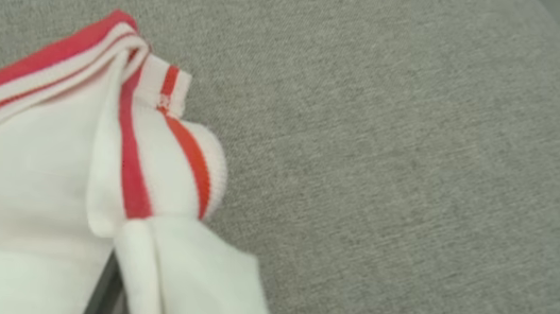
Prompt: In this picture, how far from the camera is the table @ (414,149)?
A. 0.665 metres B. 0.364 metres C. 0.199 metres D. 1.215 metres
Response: C

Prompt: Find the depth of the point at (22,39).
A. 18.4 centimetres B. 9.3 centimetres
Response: A

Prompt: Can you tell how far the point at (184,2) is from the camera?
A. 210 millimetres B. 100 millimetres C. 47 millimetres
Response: A

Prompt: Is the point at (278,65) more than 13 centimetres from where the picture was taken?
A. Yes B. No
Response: A

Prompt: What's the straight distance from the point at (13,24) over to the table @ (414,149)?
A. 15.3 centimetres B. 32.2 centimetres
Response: A

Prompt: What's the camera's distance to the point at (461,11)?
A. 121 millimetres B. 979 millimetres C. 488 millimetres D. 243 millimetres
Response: D

